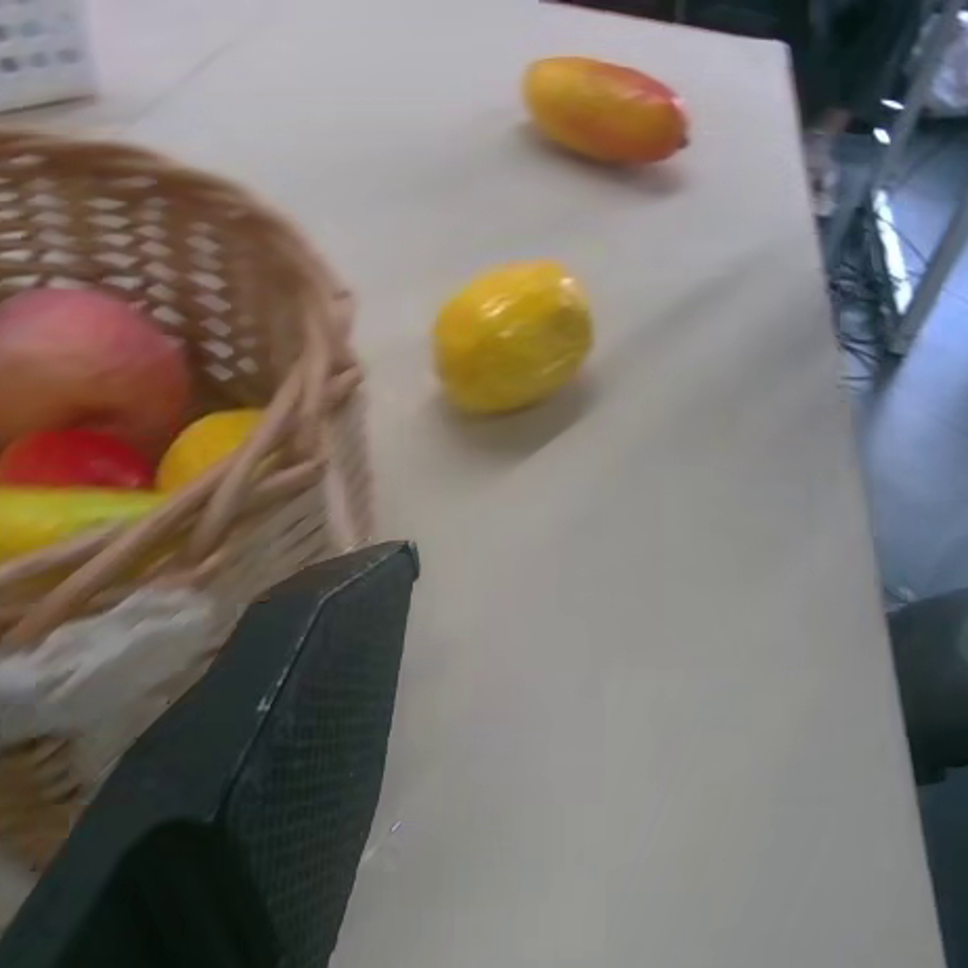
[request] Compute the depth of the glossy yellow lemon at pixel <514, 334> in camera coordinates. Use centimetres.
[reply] I'd estimate 31.6 centimetres.
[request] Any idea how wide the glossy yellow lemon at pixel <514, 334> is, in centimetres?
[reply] It's about 6.3 centimetres across.
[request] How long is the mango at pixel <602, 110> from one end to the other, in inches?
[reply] It's about 3.8 inches long.
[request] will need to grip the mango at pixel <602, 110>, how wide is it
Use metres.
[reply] My estimate is 0.051 metres.
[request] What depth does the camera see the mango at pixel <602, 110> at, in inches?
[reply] The depth is 18.6 inches.
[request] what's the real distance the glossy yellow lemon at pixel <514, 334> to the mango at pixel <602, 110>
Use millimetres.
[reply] approx 226 millimetres
